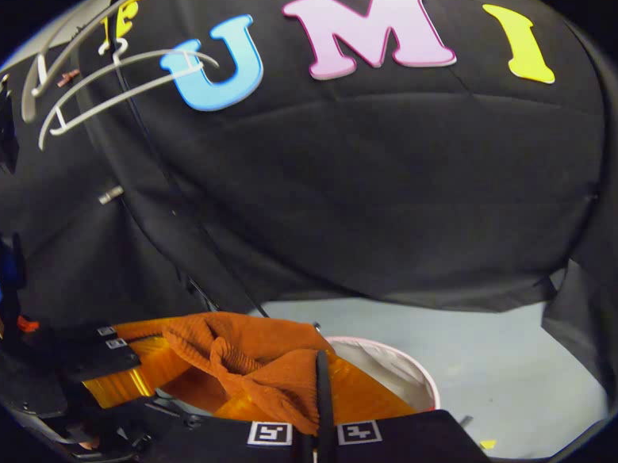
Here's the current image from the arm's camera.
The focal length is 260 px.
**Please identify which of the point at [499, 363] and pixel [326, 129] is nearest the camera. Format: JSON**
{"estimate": "pixel [326, 129]"}

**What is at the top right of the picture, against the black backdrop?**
It is a yellow letter I.

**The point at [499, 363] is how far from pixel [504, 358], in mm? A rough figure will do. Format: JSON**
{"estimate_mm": 35}

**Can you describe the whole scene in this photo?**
A gripper with black-and-white square markers on it is holding or pressing against a bunched piece of orange-brown ribbed fabric above a pale surface. Behind it hangs a black cloth backdrop with large colourful letters along the top. A round, white-lined container is partly visible behind the fabric.

